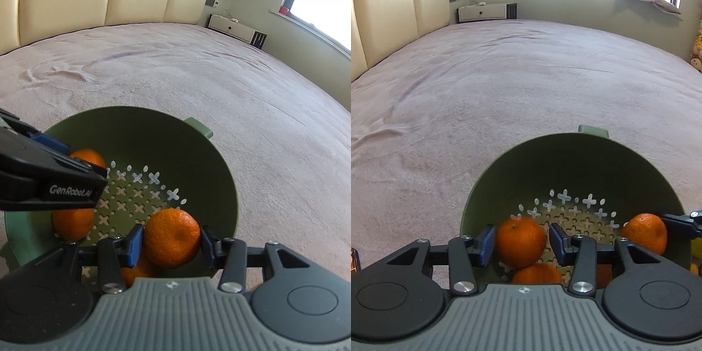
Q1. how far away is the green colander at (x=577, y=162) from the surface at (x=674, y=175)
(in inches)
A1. Around 7.9 inches

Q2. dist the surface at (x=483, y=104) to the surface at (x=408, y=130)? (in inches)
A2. Around 6.0 inches

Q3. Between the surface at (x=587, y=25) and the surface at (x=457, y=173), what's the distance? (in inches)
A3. Around 86.4 inches

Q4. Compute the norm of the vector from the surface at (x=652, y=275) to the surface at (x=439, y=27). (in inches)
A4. Around 66.0 inches

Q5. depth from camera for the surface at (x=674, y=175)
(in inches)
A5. Around 10.7 inches

